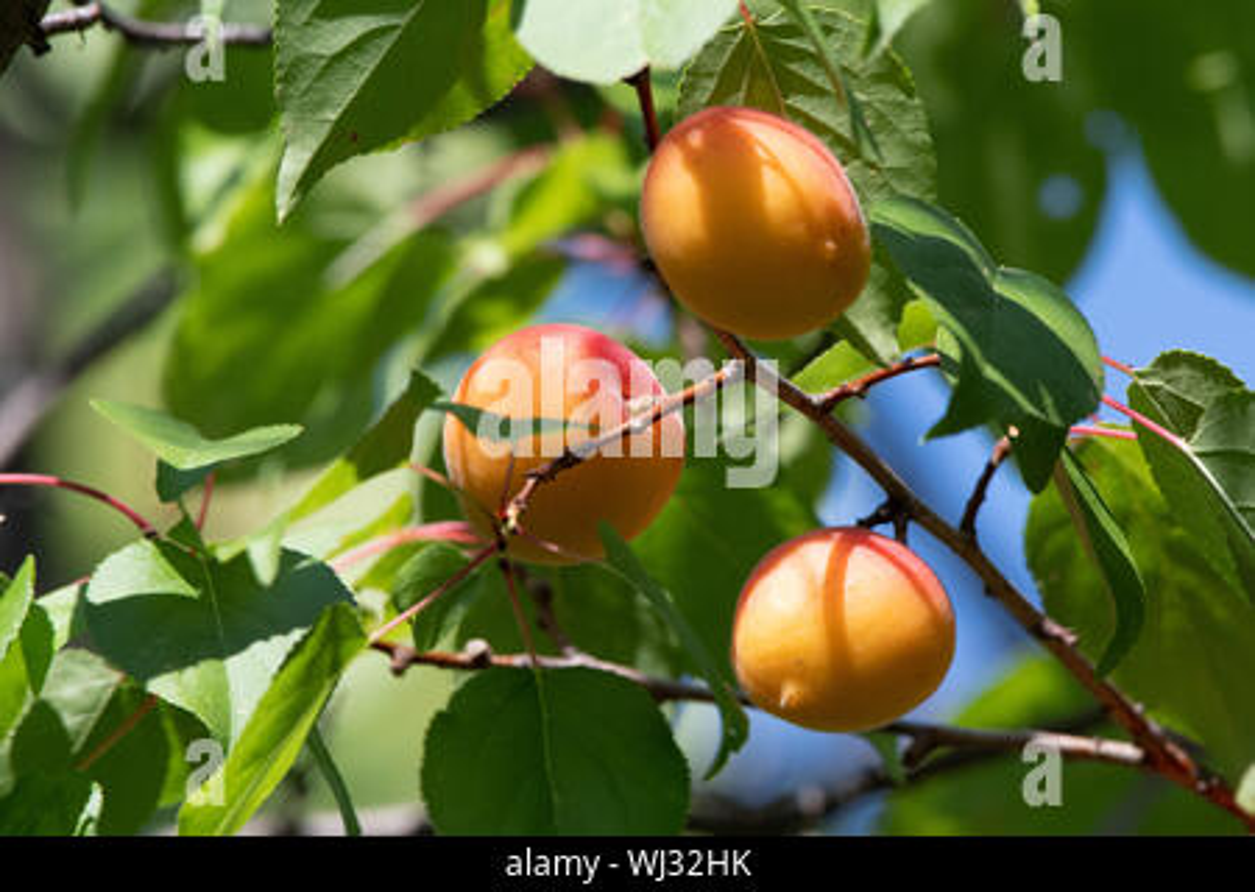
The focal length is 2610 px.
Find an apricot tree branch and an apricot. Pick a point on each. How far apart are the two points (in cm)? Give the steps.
Apricot tree branch: pixel (614, 439), depth ≈ 49.1 cm
Apricot: pixel (561, 416), depth ≈ 50.1 cm
Offset in the image plane ≈ 1.1 cm
Depth offset = 50.1 − 49.1 = 1.0 cm
Total distance = √(offset in the image plane² + depth offset²) = √(1.1² + 1.0²) = 1.5 cm
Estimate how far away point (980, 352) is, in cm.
44.1
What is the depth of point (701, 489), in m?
0.576
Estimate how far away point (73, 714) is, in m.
0.530
